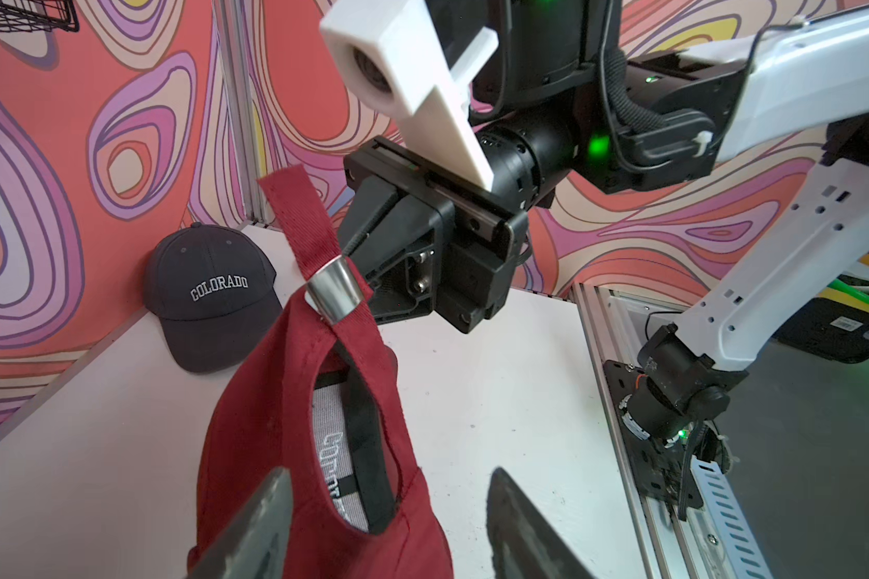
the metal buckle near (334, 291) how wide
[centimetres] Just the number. 2.0
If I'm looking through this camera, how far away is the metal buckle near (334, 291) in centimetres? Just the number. 14.1
